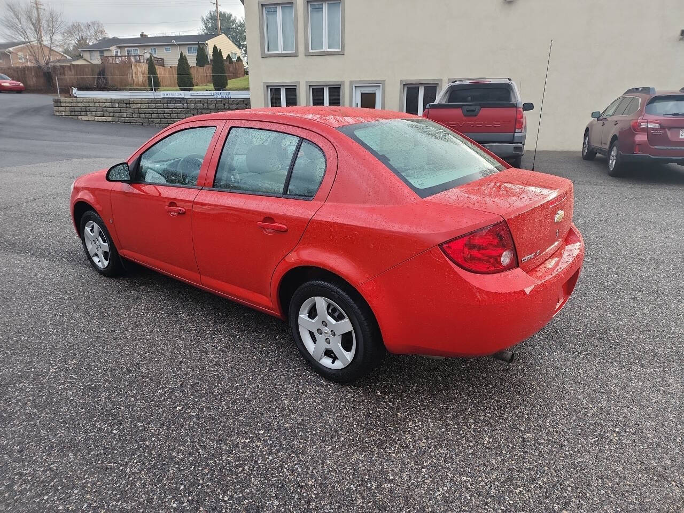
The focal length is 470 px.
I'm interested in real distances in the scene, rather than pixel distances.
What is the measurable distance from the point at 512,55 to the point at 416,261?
16.1 metres

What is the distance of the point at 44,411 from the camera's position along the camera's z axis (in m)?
2.61

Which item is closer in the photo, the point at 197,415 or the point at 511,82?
the point at 197,415

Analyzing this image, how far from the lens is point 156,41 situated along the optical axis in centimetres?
5700

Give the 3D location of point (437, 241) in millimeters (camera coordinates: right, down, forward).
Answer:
(455, -73, 2223)

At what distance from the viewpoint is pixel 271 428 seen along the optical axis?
2.47 m

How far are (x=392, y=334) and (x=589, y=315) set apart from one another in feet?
6.93

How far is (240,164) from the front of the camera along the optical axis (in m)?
3.17

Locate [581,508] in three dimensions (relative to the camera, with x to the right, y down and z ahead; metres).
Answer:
(1.02, 1.07, 1.98)

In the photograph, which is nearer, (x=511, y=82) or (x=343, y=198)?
(x=343, y=198)

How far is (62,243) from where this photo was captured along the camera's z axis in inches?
223

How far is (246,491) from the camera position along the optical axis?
2.08m

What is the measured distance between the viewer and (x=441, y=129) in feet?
11.6

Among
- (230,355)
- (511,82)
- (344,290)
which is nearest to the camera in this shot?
(344,290)

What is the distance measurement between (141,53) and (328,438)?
6602 centimetres

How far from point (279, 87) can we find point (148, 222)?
1649 cm

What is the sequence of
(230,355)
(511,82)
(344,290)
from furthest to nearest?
(511,82)
(230,355)
(344,290)

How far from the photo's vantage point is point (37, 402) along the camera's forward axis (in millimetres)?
2693

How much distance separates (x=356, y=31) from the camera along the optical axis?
1716 cm

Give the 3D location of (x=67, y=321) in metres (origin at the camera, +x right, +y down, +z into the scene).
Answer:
(-2.16, 0.52, 3.67)

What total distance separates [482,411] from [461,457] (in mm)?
405

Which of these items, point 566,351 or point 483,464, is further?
point 566,351

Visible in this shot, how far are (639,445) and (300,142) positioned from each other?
246 centimetres
